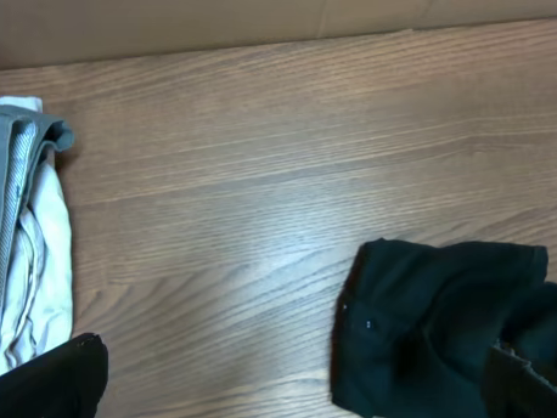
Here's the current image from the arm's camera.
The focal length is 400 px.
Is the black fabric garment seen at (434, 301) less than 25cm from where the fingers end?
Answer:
No.
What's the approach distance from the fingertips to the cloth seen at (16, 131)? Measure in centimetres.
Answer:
Approx. 24.7cm.
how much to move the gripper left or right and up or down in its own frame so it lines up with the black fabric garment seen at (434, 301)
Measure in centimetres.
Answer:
It's 13.8cm to the right and 17.8cm down in the gripper's frame.
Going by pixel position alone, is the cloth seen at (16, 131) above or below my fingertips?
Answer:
The cloth seen at (16, 131) appears above the fingertips in the 2D image.
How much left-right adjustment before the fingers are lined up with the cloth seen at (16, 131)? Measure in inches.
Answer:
9.0in to the left, roughly.
